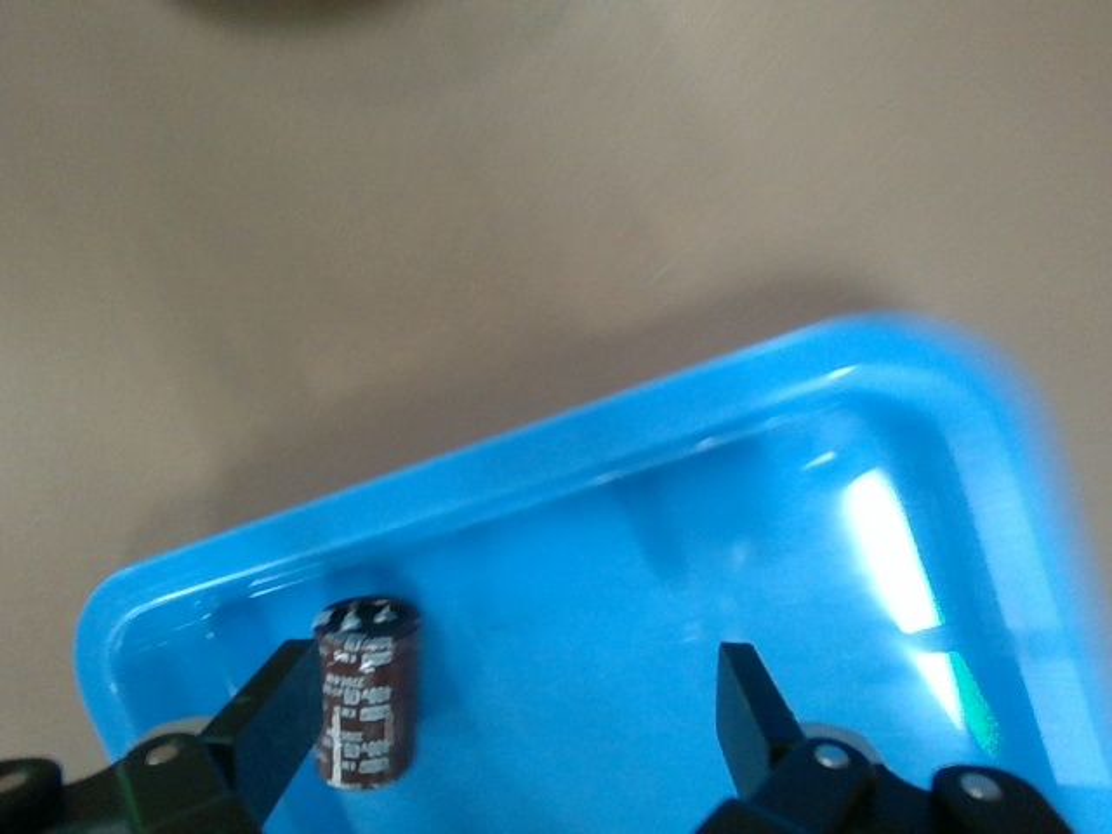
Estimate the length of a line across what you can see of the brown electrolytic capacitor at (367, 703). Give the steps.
Actual size ≈ 5.2 cm
Edge pixels: (367, 596), (367, 789)
Size in pixels = 789 - 596 = 193 px
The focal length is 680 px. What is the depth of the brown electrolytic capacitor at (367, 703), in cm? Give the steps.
Distance from the camera = focal length · actual size / size in pixels = 680 · 5.2 / 193 = 18.3 cm
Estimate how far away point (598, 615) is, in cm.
18.8
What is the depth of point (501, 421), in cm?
19.0
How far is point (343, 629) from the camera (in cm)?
18.3
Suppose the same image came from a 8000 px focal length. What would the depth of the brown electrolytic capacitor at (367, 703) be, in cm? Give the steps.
Distance from the camera = focal length · actual size / size in pixels = 8000 · 5.2 / 193 = 215.5 cm
